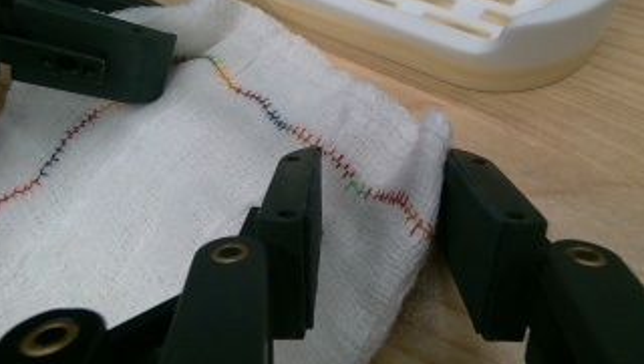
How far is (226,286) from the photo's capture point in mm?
63

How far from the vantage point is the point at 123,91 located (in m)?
0.120

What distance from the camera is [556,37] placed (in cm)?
10.9

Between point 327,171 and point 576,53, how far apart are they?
0.079m

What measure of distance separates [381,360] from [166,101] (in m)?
0.090

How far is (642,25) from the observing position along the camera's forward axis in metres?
0.129

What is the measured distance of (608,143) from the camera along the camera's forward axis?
0.112 m

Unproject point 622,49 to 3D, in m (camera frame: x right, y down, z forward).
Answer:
(0.092, -0.040, 0.126)

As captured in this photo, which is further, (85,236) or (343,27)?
(343,27)

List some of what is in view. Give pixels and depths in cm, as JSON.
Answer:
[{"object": "coloured stitching", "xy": [274, 117], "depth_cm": 11.8}]

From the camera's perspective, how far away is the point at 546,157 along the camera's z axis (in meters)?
0.113

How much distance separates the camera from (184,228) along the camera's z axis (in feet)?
0.325

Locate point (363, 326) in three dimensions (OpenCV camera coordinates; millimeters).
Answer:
(8, 27, 82)

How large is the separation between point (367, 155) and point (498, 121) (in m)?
0.047

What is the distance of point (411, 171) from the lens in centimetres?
9.3

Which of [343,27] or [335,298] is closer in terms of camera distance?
[335,298]
